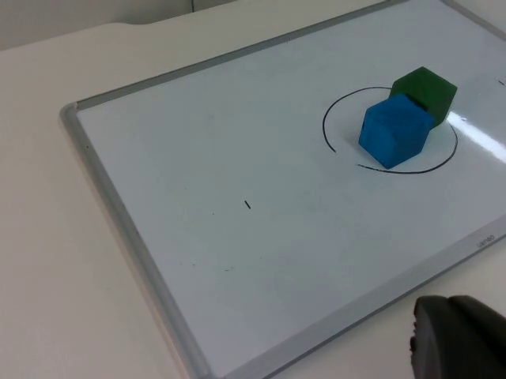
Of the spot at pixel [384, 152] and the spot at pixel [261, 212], the spot at pixel [261, 212] is lower.
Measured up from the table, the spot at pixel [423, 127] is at 50 mm.
